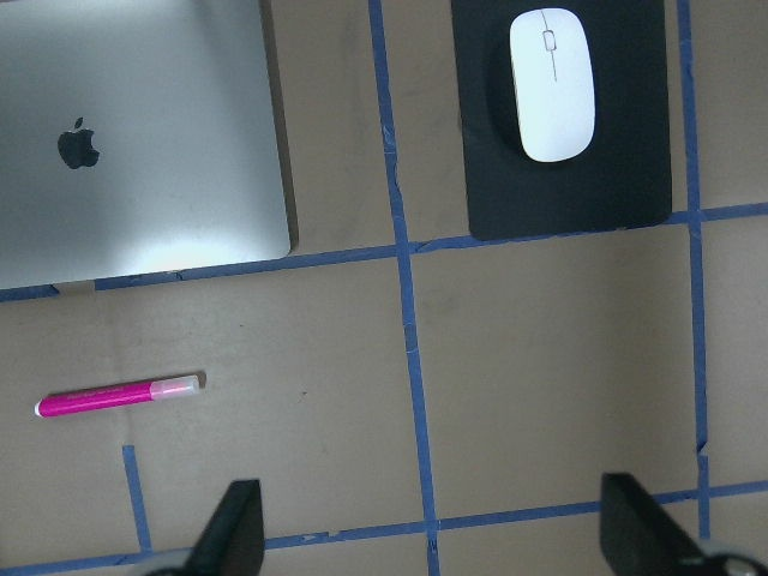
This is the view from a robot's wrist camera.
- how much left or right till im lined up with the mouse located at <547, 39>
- right by 106 mm
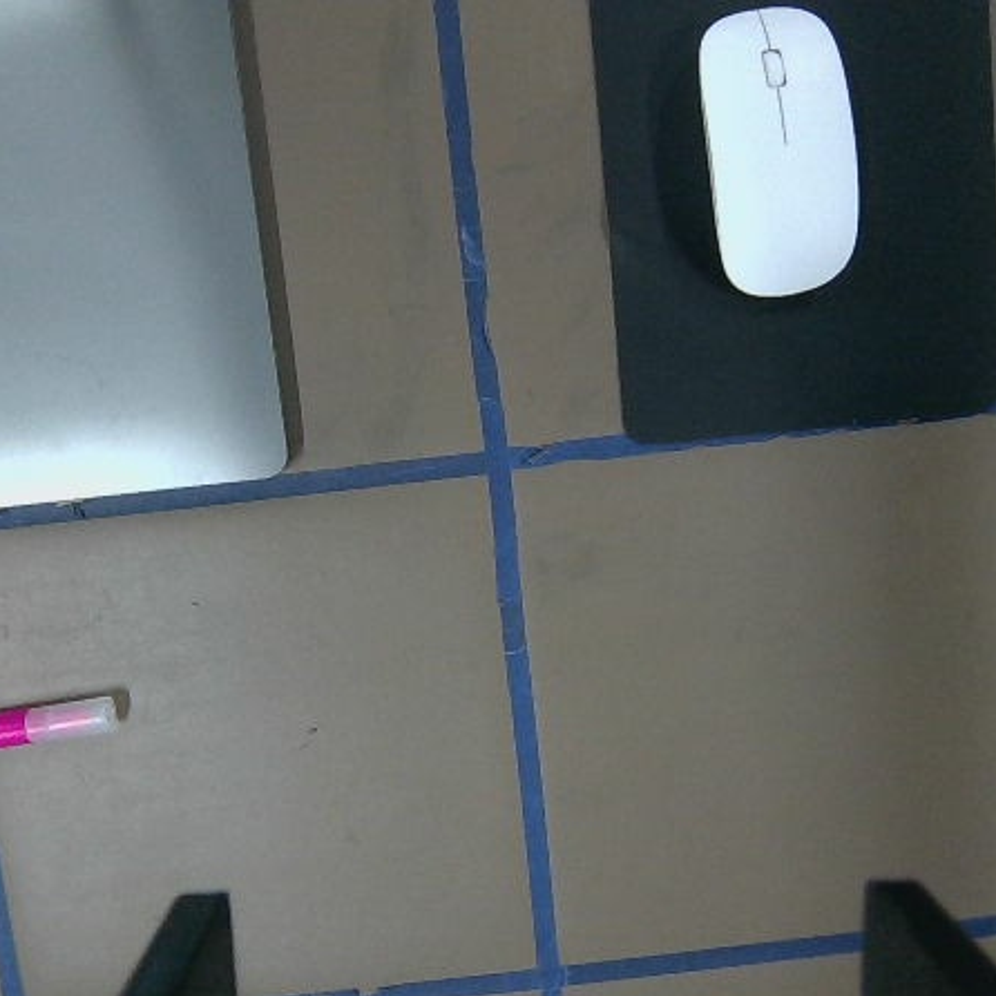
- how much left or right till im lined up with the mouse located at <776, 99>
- right by 109 mm
